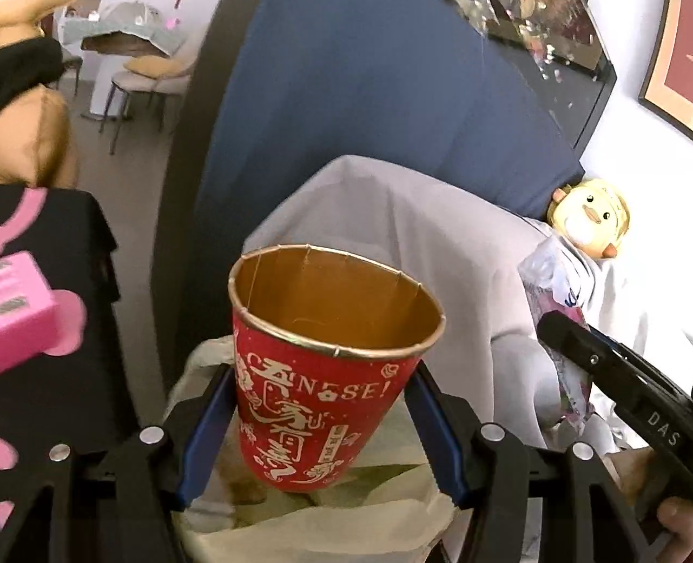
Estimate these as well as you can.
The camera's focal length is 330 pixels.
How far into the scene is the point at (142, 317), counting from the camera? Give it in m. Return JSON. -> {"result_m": 0.881}
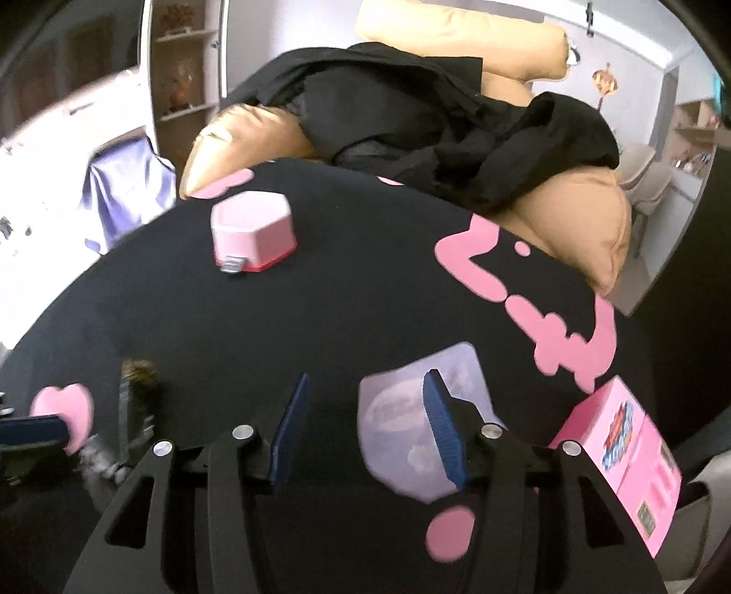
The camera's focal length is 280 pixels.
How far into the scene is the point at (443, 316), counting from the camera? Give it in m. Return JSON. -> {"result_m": 0.189}
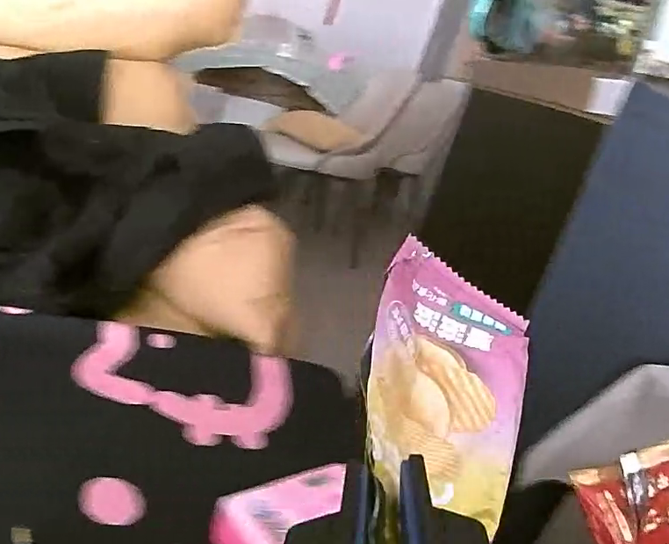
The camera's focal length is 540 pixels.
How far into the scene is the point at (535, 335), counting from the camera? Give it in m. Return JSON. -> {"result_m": 0.516}
